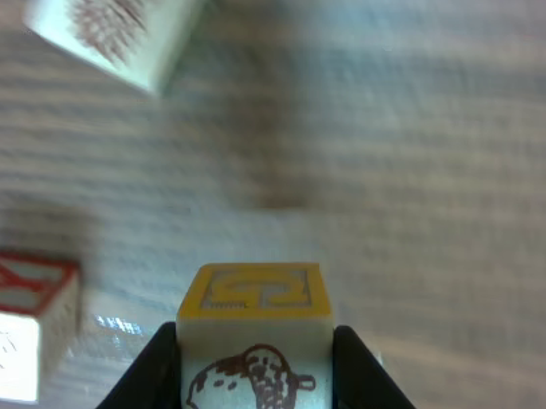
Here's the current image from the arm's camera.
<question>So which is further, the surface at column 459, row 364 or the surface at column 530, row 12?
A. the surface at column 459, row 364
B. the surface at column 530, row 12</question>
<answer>A.</answer>
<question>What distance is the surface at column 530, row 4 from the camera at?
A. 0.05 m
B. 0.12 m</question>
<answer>B.</answer>
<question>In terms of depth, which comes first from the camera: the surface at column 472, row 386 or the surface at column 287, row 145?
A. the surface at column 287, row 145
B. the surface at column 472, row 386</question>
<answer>A.</answer>
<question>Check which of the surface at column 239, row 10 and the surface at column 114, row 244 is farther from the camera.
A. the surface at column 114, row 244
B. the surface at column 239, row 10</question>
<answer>A.</answer>
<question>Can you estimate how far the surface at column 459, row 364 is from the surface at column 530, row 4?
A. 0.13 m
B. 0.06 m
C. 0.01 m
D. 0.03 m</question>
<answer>A.</answer>
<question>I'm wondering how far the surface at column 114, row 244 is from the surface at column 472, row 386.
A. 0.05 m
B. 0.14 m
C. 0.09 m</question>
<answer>B.</answer>
